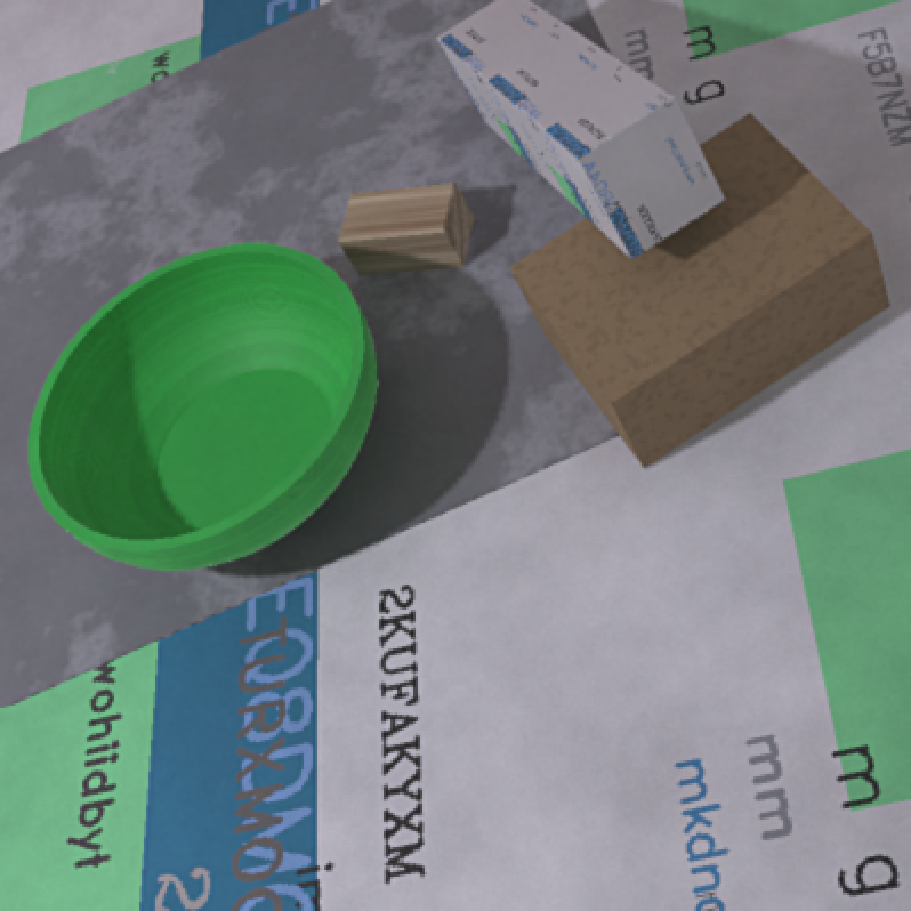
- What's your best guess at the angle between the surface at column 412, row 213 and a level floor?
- 0 degrees
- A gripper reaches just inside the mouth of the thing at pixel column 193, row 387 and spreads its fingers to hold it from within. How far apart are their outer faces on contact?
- 13 centimeters
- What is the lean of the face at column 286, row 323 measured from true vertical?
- 47 degrees
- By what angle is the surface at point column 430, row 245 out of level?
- 89 degrees
